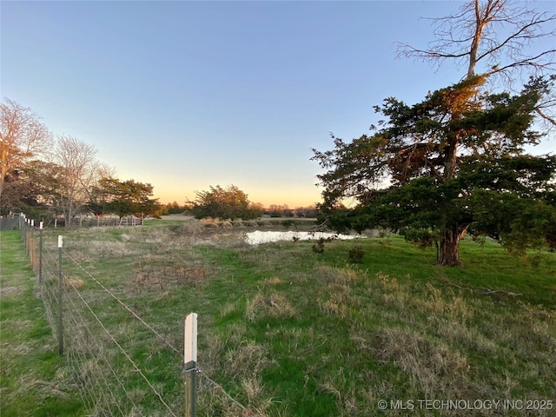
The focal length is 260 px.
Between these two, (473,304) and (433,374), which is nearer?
(433,374)

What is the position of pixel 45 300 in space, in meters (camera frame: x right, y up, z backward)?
(-5.36, -2.11, -6.10)

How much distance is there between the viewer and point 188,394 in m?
1.45

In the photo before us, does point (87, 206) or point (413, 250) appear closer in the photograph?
point (413, 250)

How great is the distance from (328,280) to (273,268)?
2.76 m

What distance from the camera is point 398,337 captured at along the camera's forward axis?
13.3ft

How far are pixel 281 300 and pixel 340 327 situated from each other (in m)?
1.54

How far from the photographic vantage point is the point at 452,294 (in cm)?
702

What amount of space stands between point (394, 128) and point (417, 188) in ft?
11.5

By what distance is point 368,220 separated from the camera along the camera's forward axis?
8391mm

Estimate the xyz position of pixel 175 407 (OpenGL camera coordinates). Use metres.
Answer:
(-1.10, -2.14, -2.85)

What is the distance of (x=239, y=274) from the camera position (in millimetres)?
9445

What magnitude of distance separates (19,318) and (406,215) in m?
9.50

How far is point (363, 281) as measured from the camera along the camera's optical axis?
26.6ft

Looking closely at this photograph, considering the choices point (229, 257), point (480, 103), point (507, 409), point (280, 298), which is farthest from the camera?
point (229, 257)

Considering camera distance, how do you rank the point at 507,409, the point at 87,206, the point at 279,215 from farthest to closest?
1. the point at 279,215
2. the point at 87,206
3. the point at 507,409

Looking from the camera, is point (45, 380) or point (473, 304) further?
point (473, 304)

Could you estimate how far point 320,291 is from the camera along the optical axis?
693 centimetres

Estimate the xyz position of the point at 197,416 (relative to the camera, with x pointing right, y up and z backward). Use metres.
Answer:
(-0.83, -2.14, -2.72)

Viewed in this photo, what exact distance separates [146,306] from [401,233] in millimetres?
6867

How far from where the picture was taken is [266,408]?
273cm

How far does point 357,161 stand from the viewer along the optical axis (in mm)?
9586

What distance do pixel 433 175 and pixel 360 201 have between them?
2.94m
